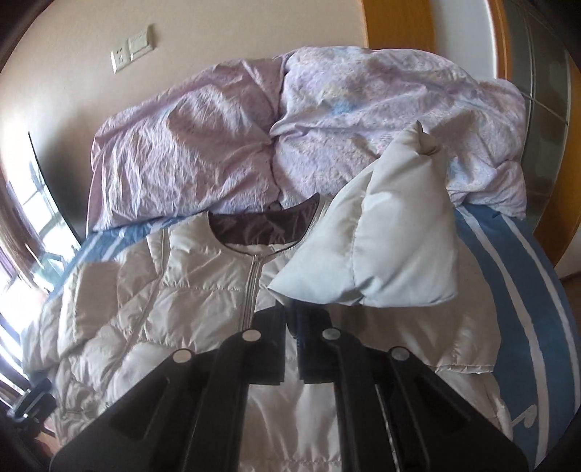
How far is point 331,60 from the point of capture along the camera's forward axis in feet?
0.912

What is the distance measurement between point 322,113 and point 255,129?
126 millimetres

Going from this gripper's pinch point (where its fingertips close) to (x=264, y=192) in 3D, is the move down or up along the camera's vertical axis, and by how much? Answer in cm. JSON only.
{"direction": "up", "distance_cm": 11.2}

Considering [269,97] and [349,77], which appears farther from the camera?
[269,97]

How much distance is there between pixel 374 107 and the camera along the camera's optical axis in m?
0.296

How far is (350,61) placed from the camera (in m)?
0.265

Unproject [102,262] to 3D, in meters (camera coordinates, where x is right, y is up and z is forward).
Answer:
(-0.321, -0.044, 0.280)

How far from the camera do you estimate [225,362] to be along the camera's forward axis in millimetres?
64

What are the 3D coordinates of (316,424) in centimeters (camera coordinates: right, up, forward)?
(2.1, -15.2, 13.2)

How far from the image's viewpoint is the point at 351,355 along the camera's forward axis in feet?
0.221

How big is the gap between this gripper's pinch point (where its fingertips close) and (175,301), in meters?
0.191

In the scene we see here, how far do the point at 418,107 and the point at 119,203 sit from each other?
2.079 feet

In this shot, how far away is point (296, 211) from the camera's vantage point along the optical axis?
362 mm

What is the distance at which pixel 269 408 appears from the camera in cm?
14.9

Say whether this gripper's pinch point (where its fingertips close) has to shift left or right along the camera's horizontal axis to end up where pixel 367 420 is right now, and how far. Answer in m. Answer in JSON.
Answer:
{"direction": "right", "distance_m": 0.019}

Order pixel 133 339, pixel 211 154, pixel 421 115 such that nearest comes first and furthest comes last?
1. pixel 133 339
2. pixel 421 115
3. pixel 211 154

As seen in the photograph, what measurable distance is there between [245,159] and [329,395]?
0.369 metres

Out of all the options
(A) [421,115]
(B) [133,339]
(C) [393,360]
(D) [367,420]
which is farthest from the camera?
(A) [421,115]

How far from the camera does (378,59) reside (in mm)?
251

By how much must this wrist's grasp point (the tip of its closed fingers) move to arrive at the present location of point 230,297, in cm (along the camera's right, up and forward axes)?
(-7.2, -3.6, 12.6)

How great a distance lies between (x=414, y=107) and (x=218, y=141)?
355 mm

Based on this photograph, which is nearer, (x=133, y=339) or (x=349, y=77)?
(x=133, y=339)

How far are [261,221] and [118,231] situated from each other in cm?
41.1

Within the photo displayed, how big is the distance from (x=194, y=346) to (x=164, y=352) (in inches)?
1.33

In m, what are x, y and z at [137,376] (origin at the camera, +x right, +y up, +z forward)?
(-0.152, -0.140, 0.151)

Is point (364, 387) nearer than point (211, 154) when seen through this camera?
Yes

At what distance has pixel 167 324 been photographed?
216mm
